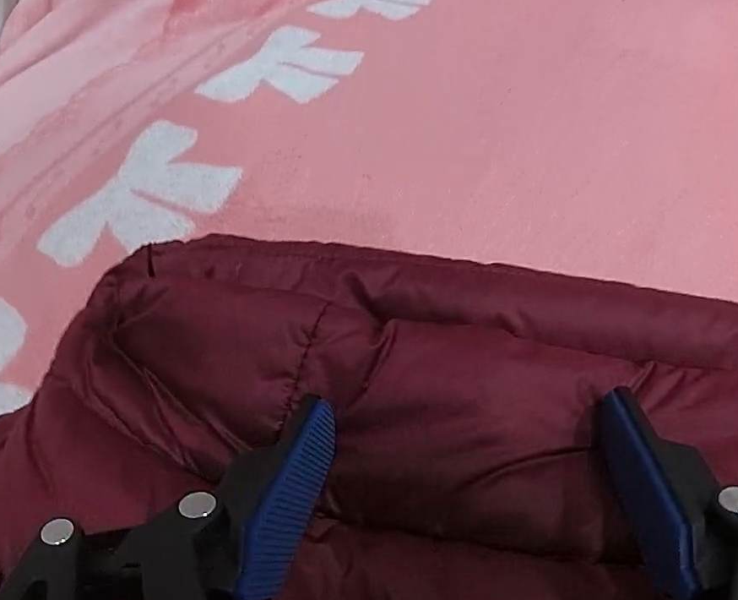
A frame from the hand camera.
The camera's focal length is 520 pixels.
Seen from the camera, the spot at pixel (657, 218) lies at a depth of twenty-two centimetres.
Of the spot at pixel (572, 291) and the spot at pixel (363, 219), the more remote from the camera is the spot at pixel (363, 219).
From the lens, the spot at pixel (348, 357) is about fourteen centimetres away.
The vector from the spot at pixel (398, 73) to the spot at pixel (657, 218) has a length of twenty centimetres.
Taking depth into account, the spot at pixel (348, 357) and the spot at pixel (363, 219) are eleven centimetres apart.
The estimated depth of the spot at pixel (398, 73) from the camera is thirty-two centimetres.
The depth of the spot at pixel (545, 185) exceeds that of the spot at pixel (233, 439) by twelve centimetres.
